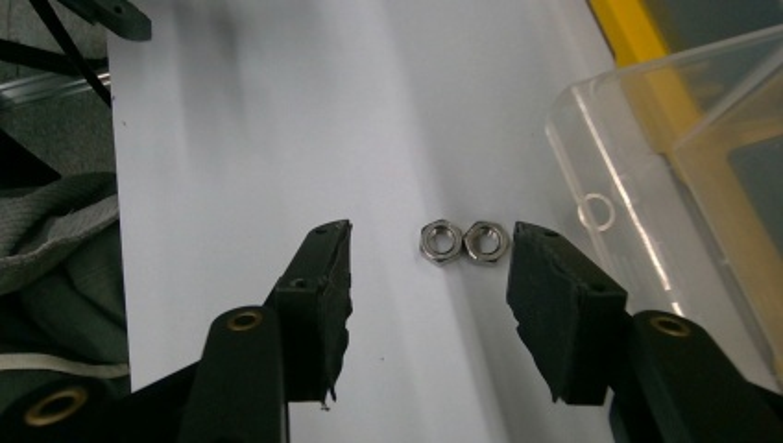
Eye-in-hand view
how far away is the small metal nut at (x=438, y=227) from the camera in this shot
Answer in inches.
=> Roughly 8.5 in.
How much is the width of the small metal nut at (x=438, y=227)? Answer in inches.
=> Roughly 0.9 in.
